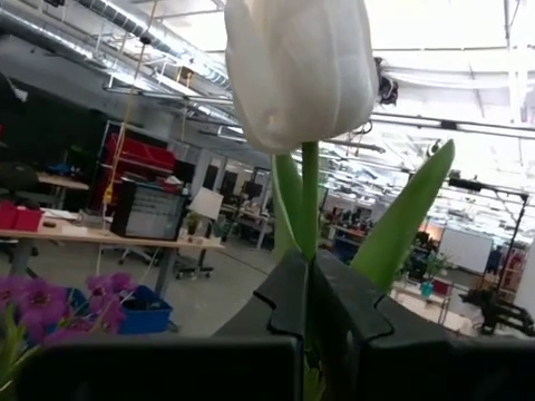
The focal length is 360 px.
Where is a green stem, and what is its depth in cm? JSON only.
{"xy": [309, 238], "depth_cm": 10.9}
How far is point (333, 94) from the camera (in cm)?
9.1
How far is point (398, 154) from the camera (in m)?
4.749
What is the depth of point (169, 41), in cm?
419.3
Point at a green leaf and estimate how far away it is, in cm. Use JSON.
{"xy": [381, 255], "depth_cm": 10.9}
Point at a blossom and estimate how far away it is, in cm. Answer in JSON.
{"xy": [299, 48], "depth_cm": 9.0}
